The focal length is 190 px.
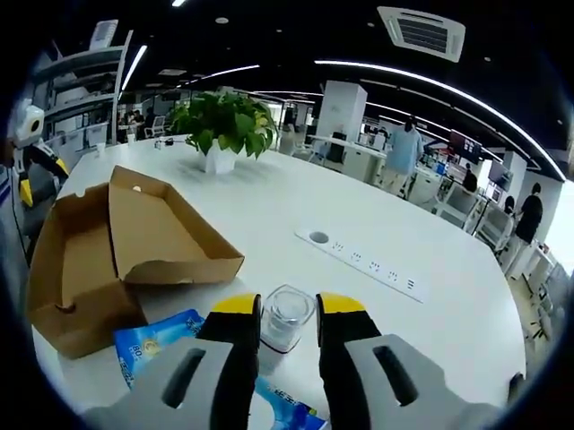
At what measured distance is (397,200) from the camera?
0.719 metres

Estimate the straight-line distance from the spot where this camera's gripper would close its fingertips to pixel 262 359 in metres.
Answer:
0.114

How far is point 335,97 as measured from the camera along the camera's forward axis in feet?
14.944

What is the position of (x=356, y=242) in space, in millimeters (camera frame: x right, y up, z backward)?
(148, -67, -389)

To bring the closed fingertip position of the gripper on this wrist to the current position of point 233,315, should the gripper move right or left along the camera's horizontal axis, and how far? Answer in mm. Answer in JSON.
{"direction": "left", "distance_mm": 37}

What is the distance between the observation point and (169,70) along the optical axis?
150.19 inches

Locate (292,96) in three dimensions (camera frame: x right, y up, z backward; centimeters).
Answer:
(15.1, 377.2, -535.3)

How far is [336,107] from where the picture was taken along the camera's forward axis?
465.7cm

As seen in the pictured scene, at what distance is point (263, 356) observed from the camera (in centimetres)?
15.9

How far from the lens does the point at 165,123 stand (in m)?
3.999

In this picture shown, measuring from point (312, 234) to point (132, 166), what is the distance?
0.795m

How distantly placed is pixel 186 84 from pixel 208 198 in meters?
7.023

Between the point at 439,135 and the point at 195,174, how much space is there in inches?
265.84

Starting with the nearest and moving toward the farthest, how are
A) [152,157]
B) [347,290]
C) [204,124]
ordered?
[347,290] < [204,124] < [152,157]

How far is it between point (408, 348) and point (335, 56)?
4558 mm

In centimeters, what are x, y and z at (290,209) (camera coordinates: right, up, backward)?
(0.5, 0.6, -47.7)

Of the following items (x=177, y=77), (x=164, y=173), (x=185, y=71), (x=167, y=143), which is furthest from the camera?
(x=177, y=77)

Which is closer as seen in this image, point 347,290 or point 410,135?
point 347,290

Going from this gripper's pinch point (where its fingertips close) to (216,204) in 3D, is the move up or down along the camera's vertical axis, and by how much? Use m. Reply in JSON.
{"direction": "up", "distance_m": 0.072}

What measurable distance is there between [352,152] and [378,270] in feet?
9.335

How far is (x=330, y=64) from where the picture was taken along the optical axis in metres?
3.443

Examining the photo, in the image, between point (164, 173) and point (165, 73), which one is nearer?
point (164, 173)

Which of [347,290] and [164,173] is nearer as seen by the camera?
[347,290]

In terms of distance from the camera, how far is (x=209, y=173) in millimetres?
616

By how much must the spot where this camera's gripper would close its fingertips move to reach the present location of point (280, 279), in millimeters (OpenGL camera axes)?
(-23, -46, -143)

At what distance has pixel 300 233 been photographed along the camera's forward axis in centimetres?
38.6

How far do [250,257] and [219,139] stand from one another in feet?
1.213
